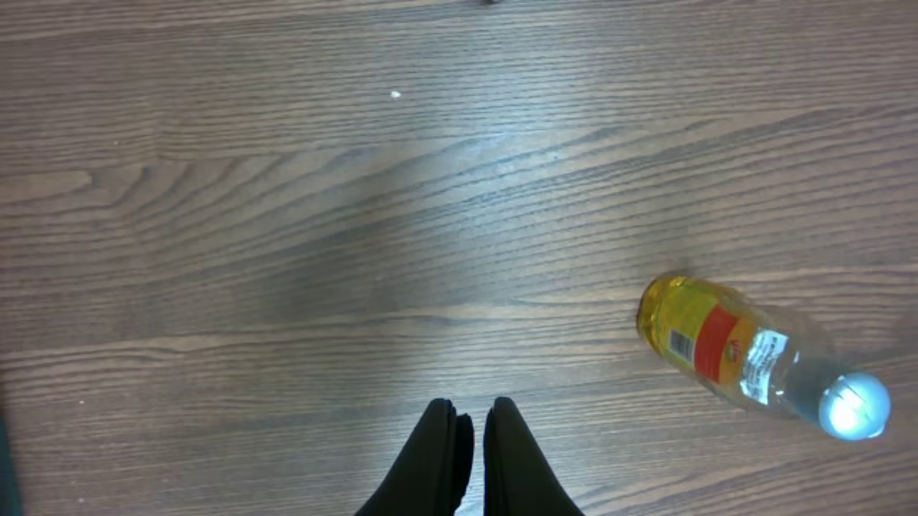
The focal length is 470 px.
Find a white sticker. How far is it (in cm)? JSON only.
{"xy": [769, 344], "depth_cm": 23.2}
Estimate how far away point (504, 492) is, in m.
0.059
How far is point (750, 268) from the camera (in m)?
0.359
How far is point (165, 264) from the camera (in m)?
0.330
